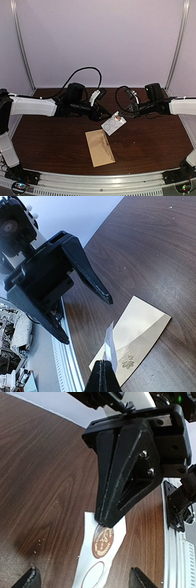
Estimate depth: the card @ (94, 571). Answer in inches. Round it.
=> 5 in
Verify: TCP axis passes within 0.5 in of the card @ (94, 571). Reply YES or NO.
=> NO
